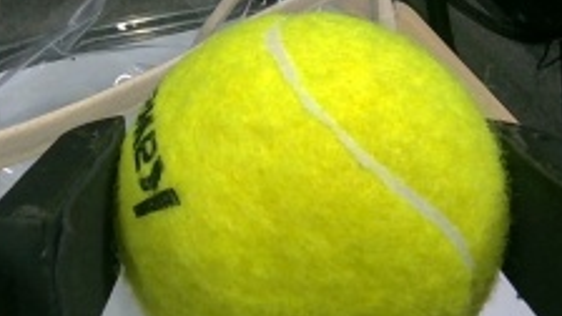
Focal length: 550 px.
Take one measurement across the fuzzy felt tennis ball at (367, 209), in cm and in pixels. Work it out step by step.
Actual size ≈ 5.9 cm
Endpoints: (119, 209), (508, 209)
Size in pixels = 508 − 119 = 389 px
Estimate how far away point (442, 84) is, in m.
0.082
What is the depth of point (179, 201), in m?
0.076
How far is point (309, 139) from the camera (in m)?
0.071
